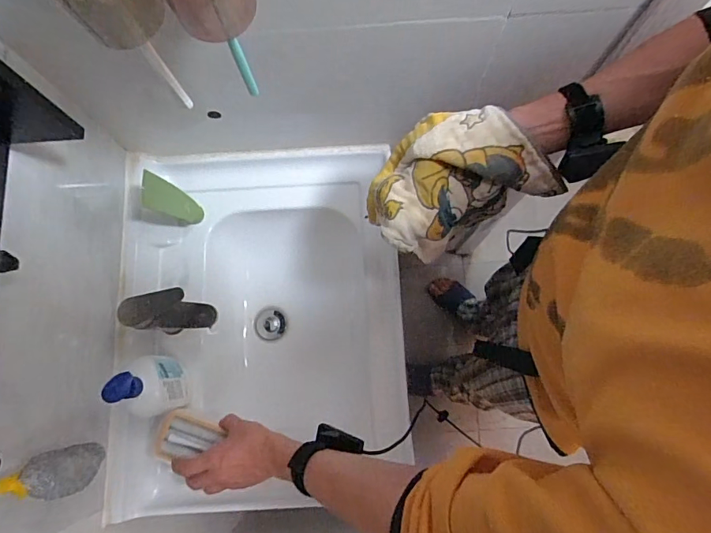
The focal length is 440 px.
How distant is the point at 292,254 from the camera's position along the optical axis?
2.832ft

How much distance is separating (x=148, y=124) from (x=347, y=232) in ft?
1.255

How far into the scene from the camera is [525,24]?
52.4cm

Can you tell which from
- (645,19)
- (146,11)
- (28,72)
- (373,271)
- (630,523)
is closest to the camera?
(630,523)

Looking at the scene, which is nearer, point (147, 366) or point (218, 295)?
point (147, 366)

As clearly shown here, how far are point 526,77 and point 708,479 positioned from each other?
57.4 cm

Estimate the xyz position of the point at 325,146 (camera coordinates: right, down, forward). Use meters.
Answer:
(-0.055, -0.220, 0.805)

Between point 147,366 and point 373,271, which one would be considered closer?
point 147,366

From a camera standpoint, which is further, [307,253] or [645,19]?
[307,253]

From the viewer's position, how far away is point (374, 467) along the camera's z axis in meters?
0.516

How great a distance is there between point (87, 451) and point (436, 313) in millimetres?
1160

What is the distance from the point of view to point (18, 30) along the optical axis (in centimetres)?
51.3

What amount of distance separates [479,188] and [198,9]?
34.6 centimetres

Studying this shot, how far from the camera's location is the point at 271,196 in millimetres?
829

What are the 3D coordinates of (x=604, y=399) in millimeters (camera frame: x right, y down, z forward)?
(153, 82, 272)

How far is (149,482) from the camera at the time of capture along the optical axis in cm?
70.9

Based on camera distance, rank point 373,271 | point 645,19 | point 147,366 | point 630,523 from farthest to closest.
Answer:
point 373,271 > point 147,366 > point 645,19 > point 630,523

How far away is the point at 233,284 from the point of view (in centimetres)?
86.3

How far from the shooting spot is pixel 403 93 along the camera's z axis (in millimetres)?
659

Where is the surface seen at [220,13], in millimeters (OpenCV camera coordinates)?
(-114, -213, 371)

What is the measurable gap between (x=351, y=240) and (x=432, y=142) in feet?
1.154

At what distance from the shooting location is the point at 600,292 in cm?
32.4

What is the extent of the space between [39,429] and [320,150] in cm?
59.1
